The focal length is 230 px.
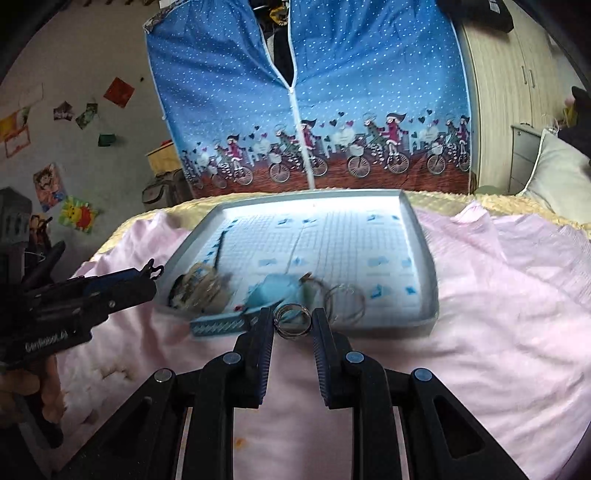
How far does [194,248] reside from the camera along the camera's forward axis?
370 mm

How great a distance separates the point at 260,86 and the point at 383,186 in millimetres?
701

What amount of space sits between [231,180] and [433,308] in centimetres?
113.7

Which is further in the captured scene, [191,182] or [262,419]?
[191,182]

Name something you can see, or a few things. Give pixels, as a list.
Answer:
- silver ring [293,320]

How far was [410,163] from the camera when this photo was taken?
80.8cm

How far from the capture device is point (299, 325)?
0.122 m

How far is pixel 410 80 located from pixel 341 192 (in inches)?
28.23

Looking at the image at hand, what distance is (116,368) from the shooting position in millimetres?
199

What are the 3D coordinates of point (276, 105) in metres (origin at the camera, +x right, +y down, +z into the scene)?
(-0.064, -0.649, 0.811)

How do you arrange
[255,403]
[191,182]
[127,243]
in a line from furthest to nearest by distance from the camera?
[191,182], [127,243], [255,403]

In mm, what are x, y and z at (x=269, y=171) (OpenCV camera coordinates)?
(-110, -412, 1032)

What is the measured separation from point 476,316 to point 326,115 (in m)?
0.887

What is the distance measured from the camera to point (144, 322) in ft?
0.848

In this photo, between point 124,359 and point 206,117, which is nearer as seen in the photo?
point 124,359

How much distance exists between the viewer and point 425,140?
28.58 inches

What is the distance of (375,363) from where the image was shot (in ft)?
0.239

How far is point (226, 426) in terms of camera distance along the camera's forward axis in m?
0.050
